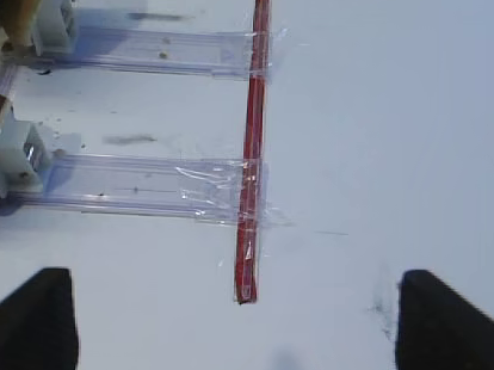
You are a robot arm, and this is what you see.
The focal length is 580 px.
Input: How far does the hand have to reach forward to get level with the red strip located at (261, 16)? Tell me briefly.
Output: Still 0.329 m.
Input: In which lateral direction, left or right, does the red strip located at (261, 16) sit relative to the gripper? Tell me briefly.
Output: Looks like right.
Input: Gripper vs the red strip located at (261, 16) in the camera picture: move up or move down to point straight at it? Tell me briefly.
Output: Up in the wrist-cam view.
